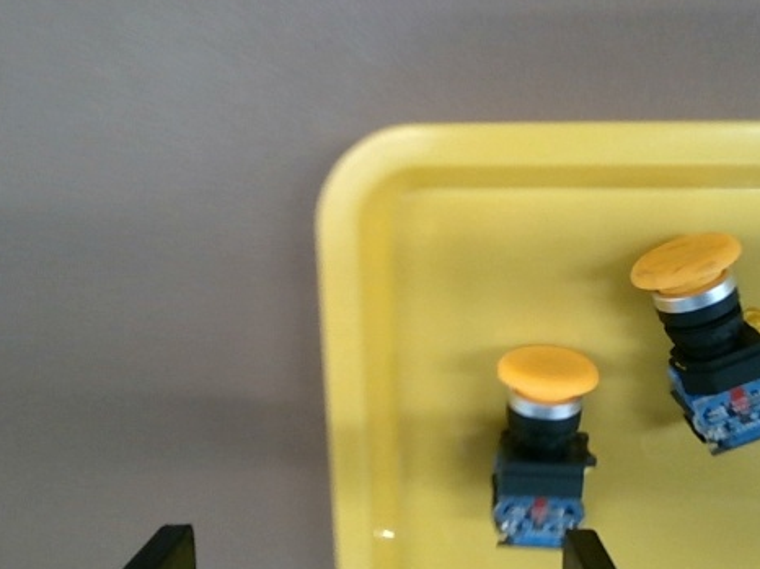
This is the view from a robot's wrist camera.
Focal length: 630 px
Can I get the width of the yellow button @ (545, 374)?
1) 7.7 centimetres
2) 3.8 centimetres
2)
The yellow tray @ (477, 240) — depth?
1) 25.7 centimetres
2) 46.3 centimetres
1)
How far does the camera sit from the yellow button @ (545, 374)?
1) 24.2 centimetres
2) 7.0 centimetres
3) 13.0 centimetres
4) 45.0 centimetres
1)
